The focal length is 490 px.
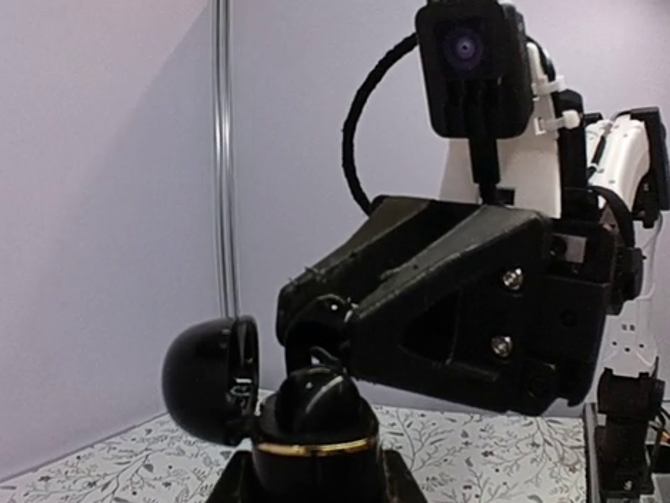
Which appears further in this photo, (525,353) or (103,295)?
(103,295)

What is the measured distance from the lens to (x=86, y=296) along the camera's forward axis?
0.718 metres

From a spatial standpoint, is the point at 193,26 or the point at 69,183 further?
the point at 193,26

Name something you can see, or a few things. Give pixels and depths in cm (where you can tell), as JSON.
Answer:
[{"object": "small dark earbud", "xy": [319, 396], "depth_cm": 7.8}, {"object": "black charging case", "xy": [319, 456], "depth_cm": 6.9}, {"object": "lid", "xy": [209, 382]}]

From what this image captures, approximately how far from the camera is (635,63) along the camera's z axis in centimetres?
67.6

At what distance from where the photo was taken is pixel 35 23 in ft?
1.970

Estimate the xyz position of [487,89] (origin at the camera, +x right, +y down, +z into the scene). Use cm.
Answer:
(5.1, -5.3, 15.1)

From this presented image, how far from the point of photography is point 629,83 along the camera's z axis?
68.5 cm

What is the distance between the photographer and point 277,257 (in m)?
1.006

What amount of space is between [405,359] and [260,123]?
949 millimetres

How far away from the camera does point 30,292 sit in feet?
2.040

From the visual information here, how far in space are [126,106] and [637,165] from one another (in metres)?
0.790

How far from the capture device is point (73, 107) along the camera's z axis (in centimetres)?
68.8

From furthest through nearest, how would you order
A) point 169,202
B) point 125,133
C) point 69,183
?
point 169,202, point 125,133, point 69,183

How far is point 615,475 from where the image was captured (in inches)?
19.53

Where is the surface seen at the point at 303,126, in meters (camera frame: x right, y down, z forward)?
(-0.063, -0.251, 0.957)

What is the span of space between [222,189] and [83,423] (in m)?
0.567

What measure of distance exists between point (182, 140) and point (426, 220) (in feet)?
2.859
